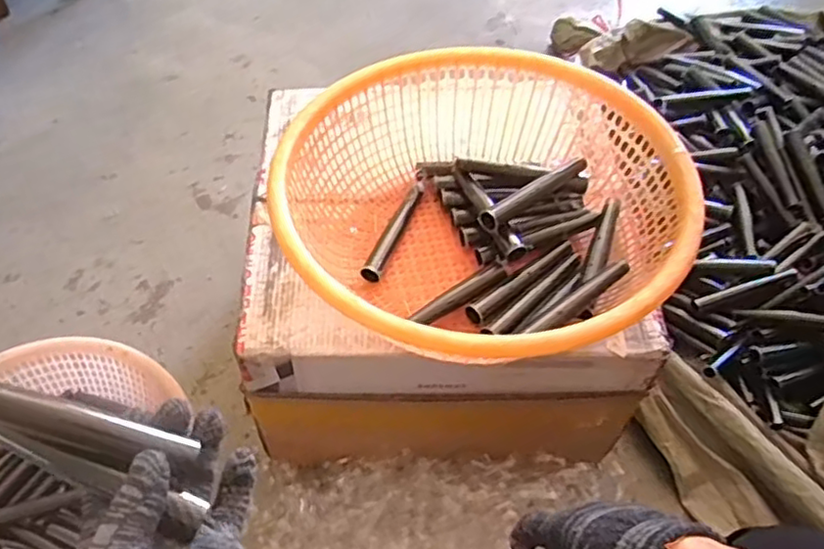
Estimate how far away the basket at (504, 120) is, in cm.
70.3
